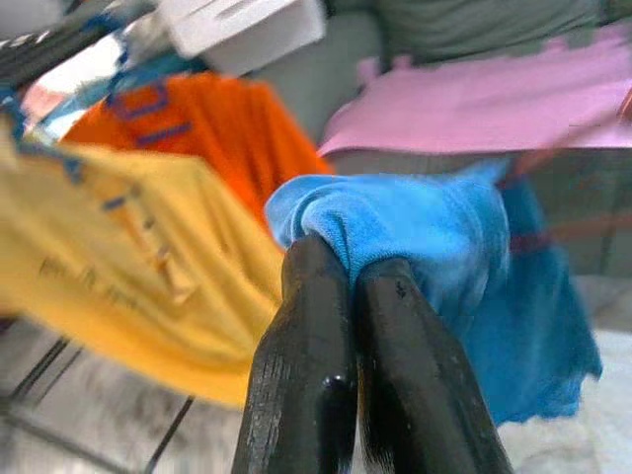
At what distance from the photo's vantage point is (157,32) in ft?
3.36

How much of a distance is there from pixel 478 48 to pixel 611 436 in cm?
85.6

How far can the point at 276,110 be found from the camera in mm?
577

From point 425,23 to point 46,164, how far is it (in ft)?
3.03

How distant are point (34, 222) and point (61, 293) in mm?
112

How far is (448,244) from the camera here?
100 mm

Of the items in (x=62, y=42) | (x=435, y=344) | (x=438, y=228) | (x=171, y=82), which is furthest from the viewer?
(x=171, y=82)

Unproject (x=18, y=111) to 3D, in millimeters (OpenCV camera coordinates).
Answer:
(-326, -138, 432)

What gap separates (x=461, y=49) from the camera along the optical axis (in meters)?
0.98

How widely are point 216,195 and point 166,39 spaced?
0.73 meters

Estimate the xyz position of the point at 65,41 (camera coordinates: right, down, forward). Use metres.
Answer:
(-0.302, -0.235, 0.474)

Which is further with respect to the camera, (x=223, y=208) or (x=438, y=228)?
(x=223, y=208)

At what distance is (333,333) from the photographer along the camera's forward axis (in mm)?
63

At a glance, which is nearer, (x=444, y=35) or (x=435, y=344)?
(x=435, y=344)

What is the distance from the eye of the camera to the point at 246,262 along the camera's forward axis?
0.59 metres

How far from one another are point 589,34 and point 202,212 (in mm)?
876

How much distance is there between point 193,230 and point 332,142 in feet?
1.27

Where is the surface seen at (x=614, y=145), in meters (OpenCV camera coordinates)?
(0.422, -0.131, 0.561)

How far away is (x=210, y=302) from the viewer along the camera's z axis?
58.5cm

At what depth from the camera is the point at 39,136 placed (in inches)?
17.72

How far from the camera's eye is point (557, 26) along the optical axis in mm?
906

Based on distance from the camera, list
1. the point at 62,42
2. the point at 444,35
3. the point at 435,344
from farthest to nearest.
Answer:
the point at 444,35 → the point at 62,42 → the point at 435,344

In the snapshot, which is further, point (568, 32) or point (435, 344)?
point (568, 32)
